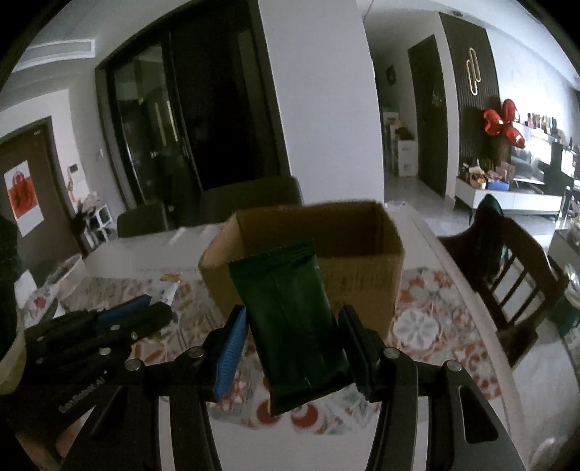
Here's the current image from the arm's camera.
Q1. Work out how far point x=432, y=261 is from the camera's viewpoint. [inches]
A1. Maybe 15.5 in.

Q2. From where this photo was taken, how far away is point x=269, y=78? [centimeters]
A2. Looks like 102.2 cm.

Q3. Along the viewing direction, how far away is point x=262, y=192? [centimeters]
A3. Around 71.3 cm.

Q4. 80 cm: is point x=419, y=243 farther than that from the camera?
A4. No

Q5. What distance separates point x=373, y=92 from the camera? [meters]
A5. The depth is 1.017 m.

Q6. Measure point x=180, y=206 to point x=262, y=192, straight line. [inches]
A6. Somewhere around 52.1 in.

